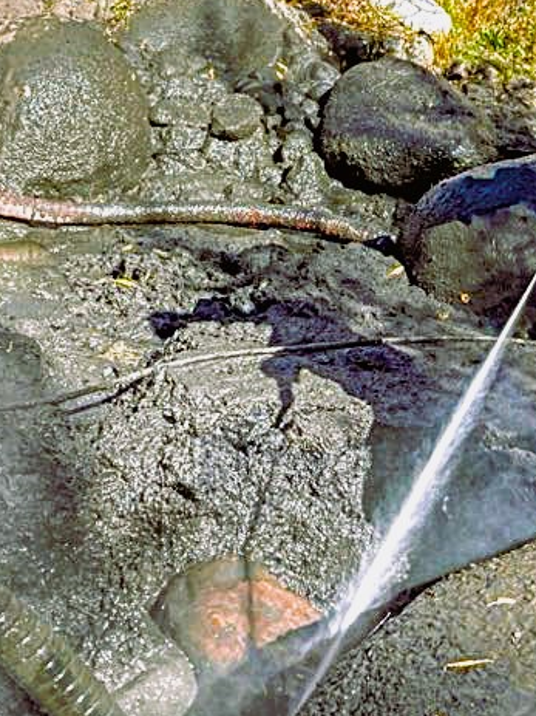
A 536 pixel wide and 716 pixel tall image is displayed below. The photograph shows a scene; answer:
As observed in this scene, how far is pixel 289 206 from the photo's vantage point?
777 centimetres

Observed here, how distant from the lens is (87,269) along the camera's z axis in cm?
631

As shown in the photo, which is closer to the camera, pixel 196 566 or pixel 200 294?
pixel 196 566

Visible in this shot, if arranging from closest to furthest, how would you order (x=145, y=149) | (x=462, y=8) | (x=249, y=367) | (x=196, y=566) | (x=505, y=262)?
(x=196, y=566) < (x=249, y=367) < (x=505, y=262) < (x=145, y=149) < (x=462, y=8)

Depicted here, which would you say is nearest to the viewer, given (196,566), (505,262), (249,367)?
(196,566)

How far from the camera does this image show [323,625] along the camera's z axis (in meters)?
3.89

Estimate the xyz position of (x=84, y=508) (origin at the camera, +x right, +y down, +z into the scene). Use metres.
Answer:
(-0.69, 0.57, 4.13)

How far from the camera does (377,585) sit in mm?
4027

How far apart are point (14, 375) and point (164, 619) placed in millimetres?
1580

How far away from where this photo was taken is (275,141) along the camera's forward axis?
329 inches

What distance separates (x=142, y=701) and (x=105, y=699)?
0.75 ft

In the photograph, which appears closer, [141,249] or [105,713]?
[105,713]

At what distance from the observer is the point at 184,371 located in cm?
468

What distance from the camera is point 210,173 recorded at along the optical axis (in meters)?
8.13

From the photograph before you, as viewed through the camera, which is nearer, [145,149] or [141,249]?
[141,249]

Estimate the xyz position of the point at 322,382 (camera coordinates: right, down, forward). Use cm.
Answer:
(24, 11, 467)

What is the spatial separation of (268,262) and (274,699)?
10.7 ft

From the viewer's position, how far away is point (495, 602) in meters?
2.97

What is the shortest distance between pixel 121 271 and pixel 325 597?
2.81 metres

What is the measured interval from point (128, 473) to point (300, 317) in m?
1.67

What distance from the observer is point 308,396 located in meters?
4.56

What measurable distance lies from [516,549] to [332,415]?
1.33 m

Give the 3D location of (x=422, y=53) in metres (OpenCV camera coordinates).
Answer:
(1.46, -2.88, 9.63)
